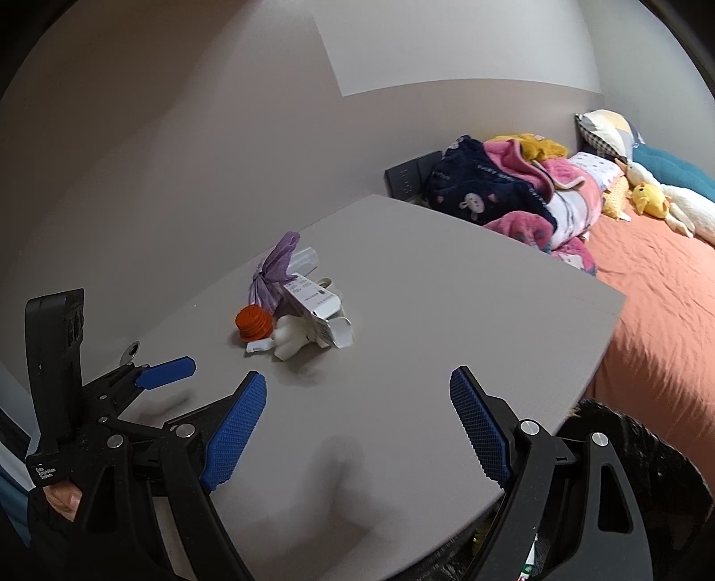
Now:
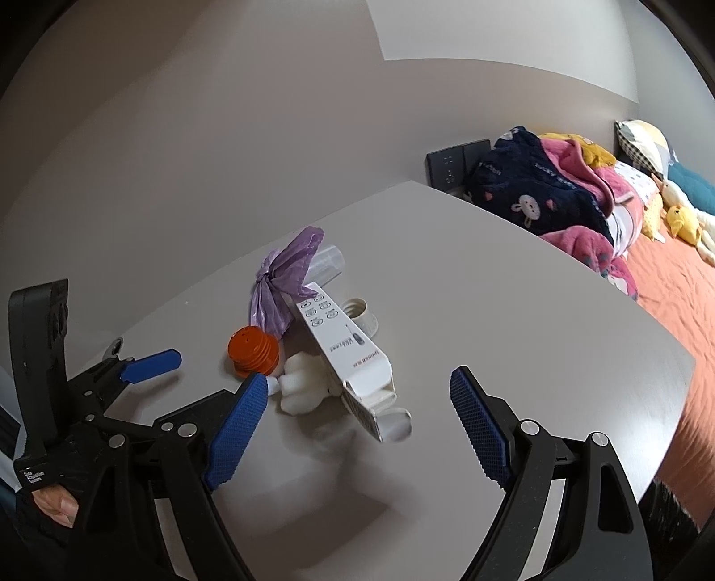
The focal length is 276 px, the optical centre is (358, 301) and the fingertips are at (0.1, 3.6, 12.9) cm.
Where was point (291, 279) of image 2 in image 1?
[279, 269]
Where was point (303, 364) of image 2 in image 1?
[289, 320]
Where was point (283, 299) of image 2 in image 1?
[274, 287]
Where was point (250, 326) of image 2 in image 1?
[250, 305]
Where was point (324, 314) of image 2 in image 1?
[301, 286]
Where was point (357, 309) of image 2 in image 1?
[326, 285]
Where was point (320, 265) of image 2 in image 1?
[300, 262]
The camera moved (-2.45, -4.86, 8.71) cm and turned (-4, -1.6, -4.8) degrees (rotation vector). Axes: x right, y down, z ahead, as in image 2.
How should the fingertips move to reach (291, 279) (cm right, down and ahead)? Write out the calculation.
In image 1: (279, 269)
Lens distortion: small
With the camera's turn undone = (279, 269) rotated by (4, 1.6, 4.8) degrees = (290, 243)
Shift in y = 243 − 279 = -36 px
Pixels from centre = 243 − 301 = -58 px
Depth = (focal length × move down − pixels from centre × move ahead) / shift = (276 × (-4.86) − (-58) × 8.71) / (-36) = (-1341.36 − (-505.18)) / (-36) = -836.18 / (-36) = 23.2 cm
Right of the camera = (x − centre x) × depth / focal length = (291 − 358) × 23.2 / 276 = -5.6 cm
Down from the camera = (y − centre y) × depth / focal length = (279 − 301) × 23.2 / 276 = -1.8 cm
From the fingertips = (right, down, depth) − fingertips = (-5.6, -1.8, 23.2) − (0.1, 3.6, 12.9) = (-5.7, -5.4, 10.3) cm
Would closing now pinch that exact spot? no
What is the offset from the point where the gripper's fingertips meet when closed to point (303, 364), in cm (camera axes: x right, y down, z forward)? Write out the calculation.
In image 1: (289, 320)
Lens distortion: small
With the camera's turn undone = (289, 320) rotated by (4, 1.6, 4.8) degrees = (297, 295)
Shift in y = 295 − 364 = -69 px
Pixels from centre = 295 − 301 = -6 px
Depth = (focal length × move down − pixels from centre × move ahead) / shift = (276 × (-4.86) − (-6) × 8.71) / (-69) = (-1341.36 − (-52.26)) / (-69) = -1289.1 / (-69) = 18.7 cm
Right of the camera ≈ -3.9 cm
Down from the camera ≈ 4.4 cm
From the fingertips = (right, down, depth) − fingertips = (-3.9, 4.4, 18.7) − (0.1, 3.6, 12.9) = (-4.0, 0.8, 5.8) cm
Would closing now pinch that exact spot? no
